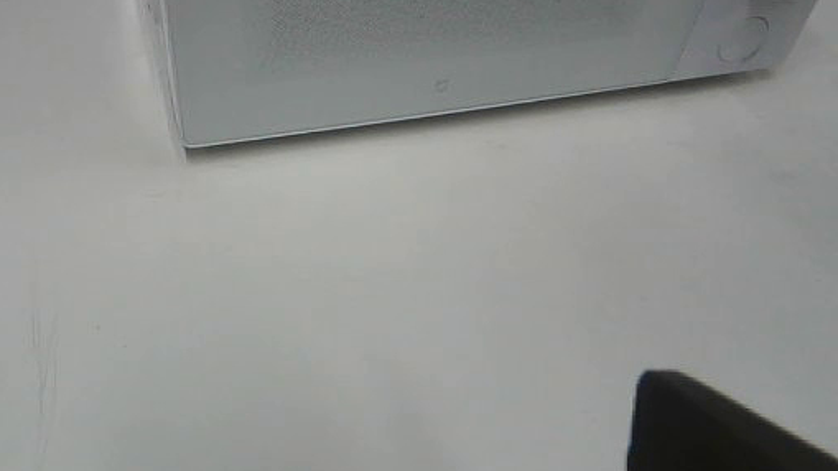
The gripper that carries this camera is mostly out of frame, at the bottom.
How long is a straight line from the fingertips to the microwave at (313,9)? 39.1 cm
